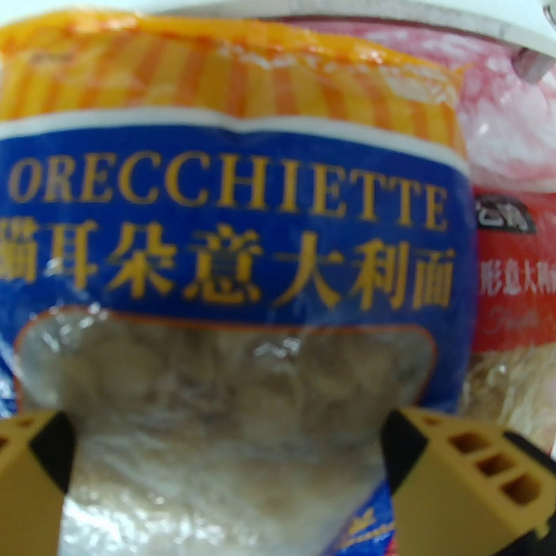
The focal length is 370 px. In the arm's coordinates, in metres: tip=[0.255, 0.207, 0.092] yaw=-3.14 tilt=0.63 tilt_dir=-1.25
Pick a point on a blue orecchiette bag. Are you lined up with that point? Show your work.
Blue orecchiette bag: at (227, 244)
Spot straight below the gripper: (236, 442)
Error right in the picture ≈ 0.000 m
Error up in the picture ≈ 0.052 m
Picture right, in the arm's axes = (cos(yaw), sin(yaw)) = (cos(-3.14), sin(-3.14)) = (-1.000, -0.002)
Picture up, in the arm's axes = (-sin(yaw), cos(yaw)) = (0.002, -1.000)
Move = error right × picture right + error up × picture up = 0.000 × (-1.000, -0.002) + 0.052 × (0.002, -1.000) = (0.000, -0.052) m
Target = tip + move = (0.255, 0.207) + (0.000, -0.052) = (0.255, 0.155) m
Length of the move = √(0.000² + (-0.052)²) = 0.052 m
Lined up (within 0.02 m)? 0.052 ≥ 0.02, so no
